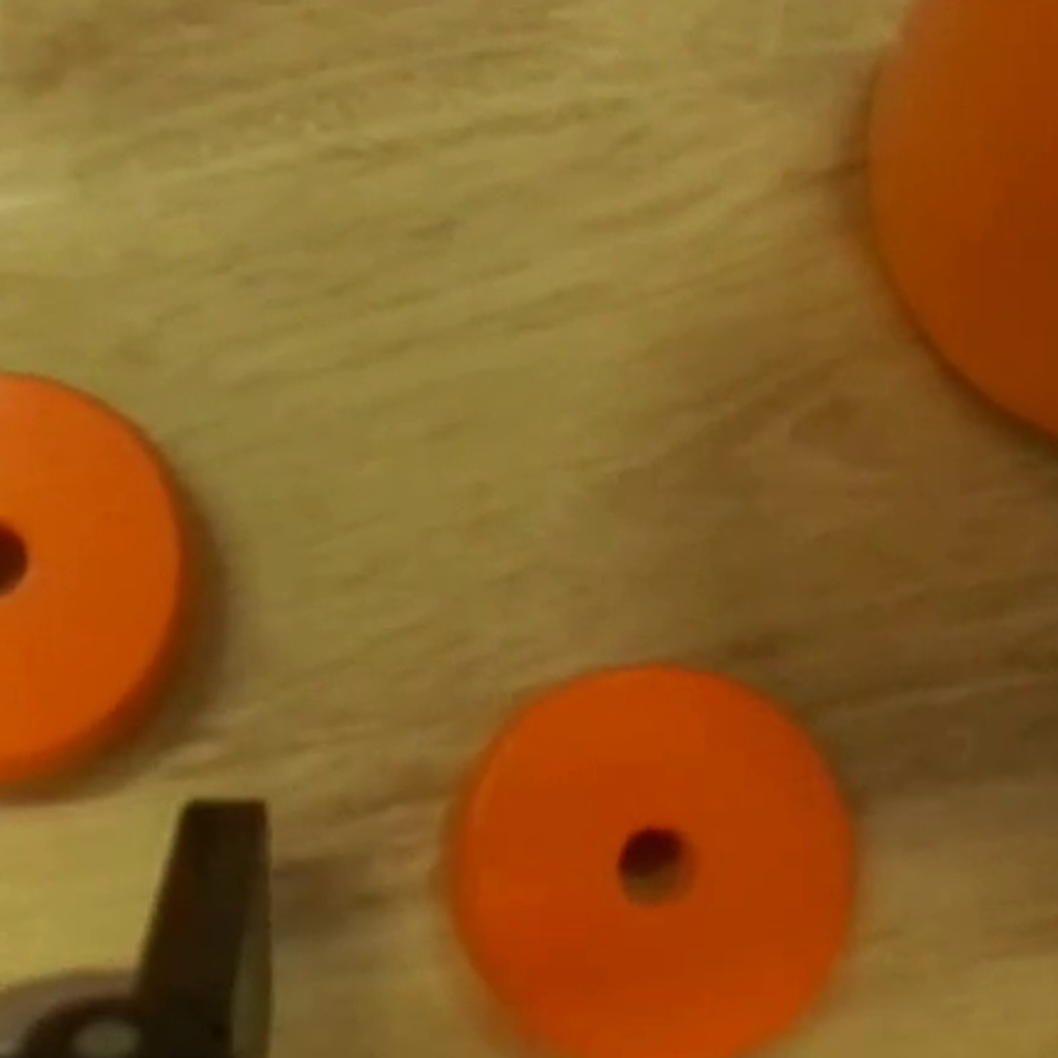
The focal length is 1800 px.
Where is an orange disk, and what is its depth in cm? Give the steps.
Pixel: (656, 845)
Edge pixels: (449, 857), (856, 884)
Apparent size = √((856 − 449)² + (884 − 857)²) = 408 px
Actual size ≈ 3.7 cm
Depth = focal length × actual size / apparent size = 1800 × 3.7 / 408 = 16.3 cm
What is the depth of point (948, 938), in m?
0.173
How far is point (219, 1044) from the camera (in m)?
0.120
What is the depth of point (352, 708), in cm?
17.1
